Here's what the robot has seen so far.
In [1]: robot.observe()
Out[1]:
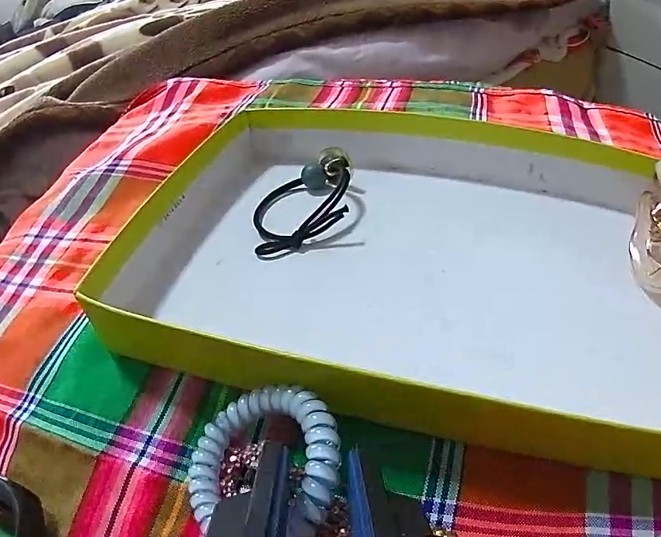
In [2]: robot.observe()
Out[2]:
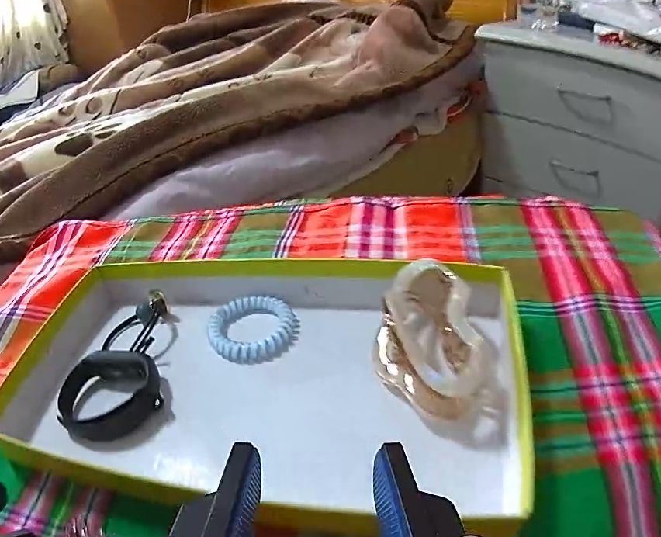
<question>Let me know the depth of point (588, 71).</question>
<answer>Point (588, 71) sits about 673 millimetres away.</answer>
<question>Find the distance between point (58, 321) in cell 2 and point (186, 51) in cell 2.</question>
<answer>That's roughly 1141 millimetres.</answer>
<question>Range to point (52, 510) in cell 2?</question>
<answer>Roughly 193 millimetres.</answer>
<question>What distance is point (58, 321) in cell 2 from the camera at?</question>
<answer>Its depth is about 280 millimetres.</answer>
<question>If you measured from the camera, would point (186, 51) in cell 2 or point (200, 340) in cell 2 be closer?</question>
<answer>The closer one is point (200, 340) in cell 2.</answer>
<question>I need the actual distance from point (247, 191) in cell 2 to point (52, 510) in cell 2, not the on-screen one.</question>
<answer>About 481 millimetres.</answer>
